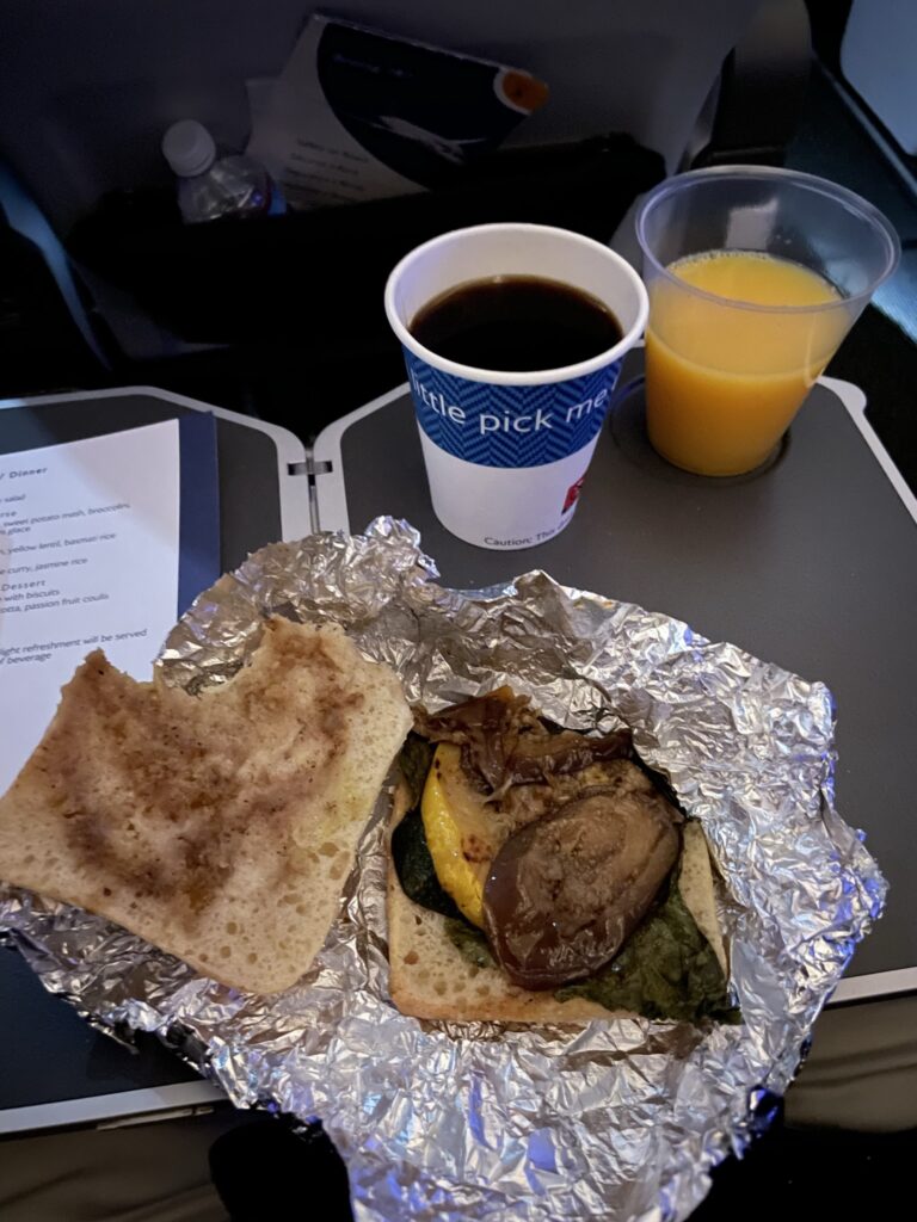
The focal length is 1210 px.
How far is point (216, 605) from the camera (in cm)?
37.4
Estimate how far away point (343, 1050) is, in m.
0.338
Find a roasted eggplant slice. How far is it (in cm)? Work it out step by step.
Position in the image: (578, 880)
Edges: (505, 970), (657, 792)
Apparent size = √((657 − 505)² + (970 − 792)²) = 234 px
Physical size ≈ 6.7 cm
Depth = focal length × physical size ÷ apparent size = 1210 × 6.7 ÷ 234 = 34.6 cm
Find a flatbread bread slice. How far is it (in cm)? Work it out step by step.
Position in the image: (490, 987)
Edges: (389, 977), (714, 912)
Apparent size = √((714 − 389)² + (977 − 912)²) = 331 px
Physical size ≈ 9.5 cm
Depth = focal length × physical size ÷ apparent size = 1210 × 9.5 ÷ 331 = 34.7 cm
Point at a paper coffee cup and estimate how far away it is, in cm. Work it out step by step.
Position in the image: (510, 414)
Edges: (500, 549), (519, 223)
Apparent size = √((519 − 500)² + (549 − 223)²) = 327 px
Physical size ≈ 10.0 cm
Depth = focal length × physical size ÷ apparent size = 1210 × 10.0 ÷ 327 = 37.0 cm
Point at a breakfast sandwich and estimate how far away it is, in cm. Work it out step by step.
Position in the image: (545, 877)
Edges: (400, 760), (734, 1019)
Apparent size = √((734 − 400)² + (1019 − 760)²) = 423 px
Physical size ≈ 12.3 cm
Depth = focal length × physical size ÷ apparent size = 1210 × 12.3 ÷ 423 = 35.2 cm
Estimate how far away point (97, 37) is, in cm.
40.5
